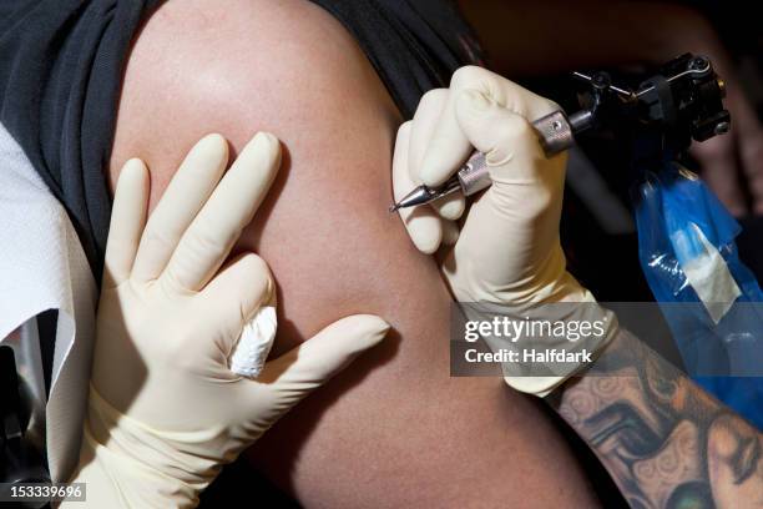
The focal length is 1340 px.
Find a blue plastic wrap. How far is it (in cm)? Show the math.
Pixel: (693, 318)
Edge pixels: (661, 171), (758, 426)
Apparent span = sqrt((758 - 661)**2 + (426 - 171)**2) = 273 px
Real span ~ 14.3 cm
Distance = focal length * real span / apparent span = 1340 * 14.3 / 273 = 70.2 cm
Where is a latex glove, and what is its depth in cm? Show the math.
Pixel: (503, 211)
Edge pixels: (453, 76), (552, 386)
Apparent span = sqrt((552 - 453)**2 + (386 - 76)**2) = 325 px
Real span ~ 15.3 cm
Distance = focal length * real span / apparent span = 1340 * 15.3 / 325 = 63.1 cm
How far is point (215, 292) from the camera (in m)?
0.62
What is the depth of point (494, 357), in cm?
67.7
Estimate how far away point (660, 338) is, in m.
0.78
